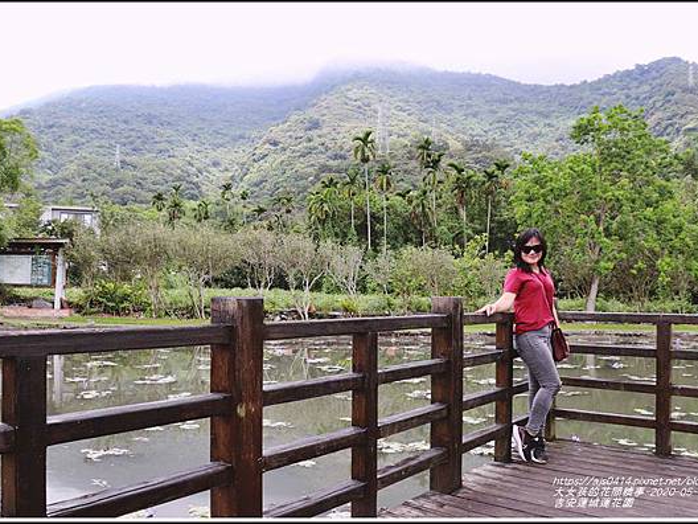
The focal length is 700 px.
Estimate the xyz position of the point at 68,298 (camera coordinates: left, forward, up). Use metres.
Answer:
(9.50, 23.47, -1.23)

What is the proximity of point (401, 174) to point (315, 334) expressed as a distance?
47.1 m

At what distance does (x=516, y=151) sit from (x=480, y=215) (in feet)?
71.5

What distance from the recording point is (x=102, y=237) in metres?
23.3

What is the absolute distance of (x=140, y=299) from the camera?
22889 mm

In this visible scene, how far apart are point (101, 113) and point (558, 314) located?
241 feet

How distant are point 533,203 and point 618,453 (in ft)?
64.1

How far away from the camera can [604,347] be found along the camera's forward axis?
462cm

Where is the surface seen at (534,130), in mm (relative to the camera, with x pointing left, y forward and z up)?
(-16792, 63194, 11896)

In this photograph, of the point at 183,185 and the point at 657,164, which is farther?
the point at 183,185

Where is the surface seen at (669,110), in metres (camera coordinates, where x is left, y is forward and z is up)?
(-22.76, 49.72, 10.75)

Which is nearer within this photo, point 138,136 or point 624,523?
point 624,523

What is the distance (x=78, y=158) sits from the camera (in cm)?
6025

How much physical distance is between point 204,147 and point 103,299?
48.8 meters

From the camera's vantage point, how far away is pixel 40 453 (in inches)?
68.8

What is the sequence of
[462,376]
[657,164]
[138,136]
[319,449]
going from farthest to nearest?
[138,136] → [657,164] → [462,376] → [319,449]

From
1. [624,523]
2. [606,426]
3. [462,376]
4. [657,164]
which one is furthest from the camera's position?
[657,164]

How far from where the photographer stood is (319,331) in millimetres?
2722

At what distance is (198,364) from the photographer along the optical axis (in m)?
14.3

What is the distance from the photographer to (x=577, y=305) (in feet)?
85.7

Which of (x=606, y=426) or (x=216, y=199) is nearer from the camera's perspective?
(x=606, y=426)

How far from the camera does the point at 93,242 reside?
23138mm

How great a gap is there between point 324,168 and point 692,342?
1545 inches
